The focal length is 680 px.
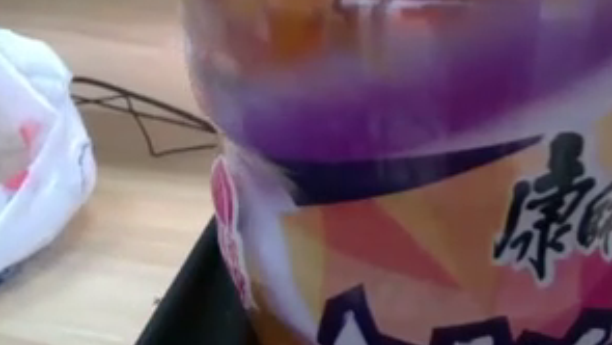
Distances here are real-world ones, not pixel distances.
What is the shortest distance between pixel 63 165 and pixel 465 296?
0.446 meters

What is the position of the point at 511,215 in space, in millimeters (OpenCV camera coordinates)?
(20, 4, 66)

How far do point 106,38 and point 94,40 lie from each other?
0.051ft

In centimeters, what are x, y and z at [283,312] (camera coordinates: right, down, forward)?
(-0.3, 1.7, 8.1)

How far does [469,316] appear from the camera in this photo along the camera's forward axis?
7.1cm

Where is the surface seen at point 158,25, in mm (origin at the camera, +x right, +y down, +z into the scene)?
(-145, -146, 709)

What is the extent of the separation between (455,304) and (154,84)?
695 millimetres

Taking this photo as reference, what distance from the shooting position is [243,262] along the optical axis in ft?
0.275

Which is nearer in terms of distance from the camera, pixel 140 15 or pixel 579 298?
pixel 579 298

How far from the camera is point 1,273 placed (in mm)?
445

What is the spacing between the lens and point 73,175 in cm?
48.5

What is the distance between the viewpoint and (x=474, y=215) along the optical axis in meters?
0.066

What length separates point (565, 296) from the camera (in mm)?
70

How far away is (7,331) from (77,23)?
41.4cm

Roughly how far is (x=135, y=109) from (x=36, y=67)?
204 mm

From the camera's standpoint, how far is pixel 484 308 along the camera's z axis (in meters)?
0.071

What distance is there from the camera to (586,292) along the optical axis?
7.1 cm

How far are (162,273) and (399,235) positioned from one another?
0.408 m

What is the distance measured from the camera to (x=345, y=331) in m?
0.076
